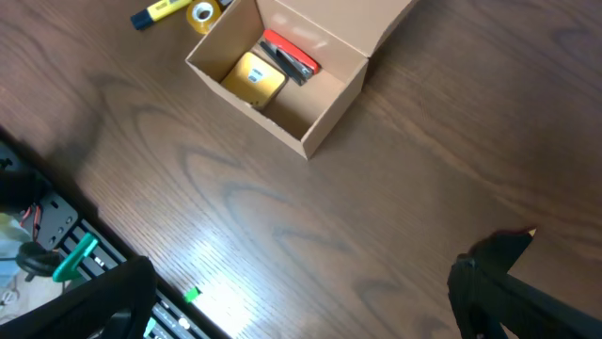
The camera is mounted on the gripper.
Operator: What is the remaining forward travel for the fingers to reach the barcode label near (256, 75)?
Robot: 411 millimeters
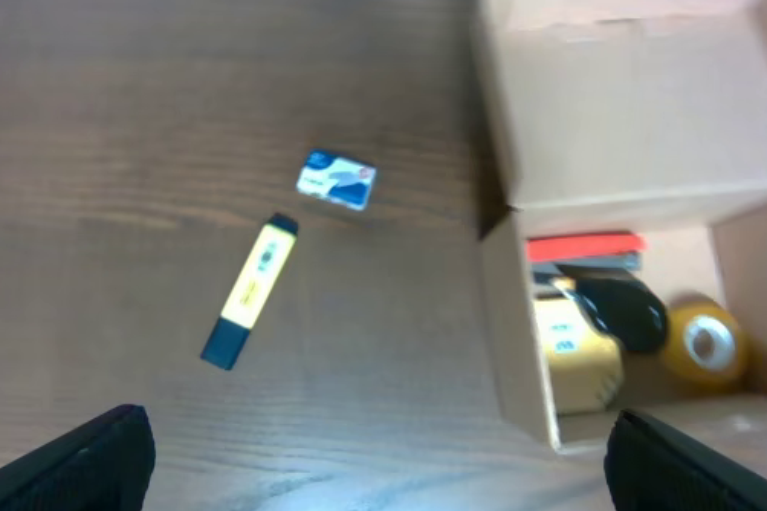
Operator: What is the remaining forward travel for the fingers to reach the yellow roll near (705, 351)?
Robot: 223 millimeters
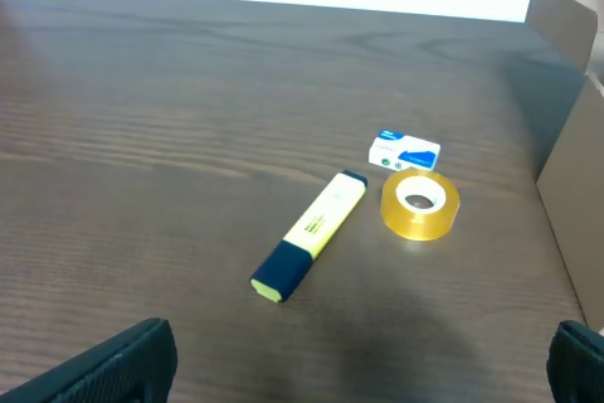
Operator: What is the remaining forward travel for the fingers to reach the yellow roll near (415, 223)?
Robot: 174 millimeters
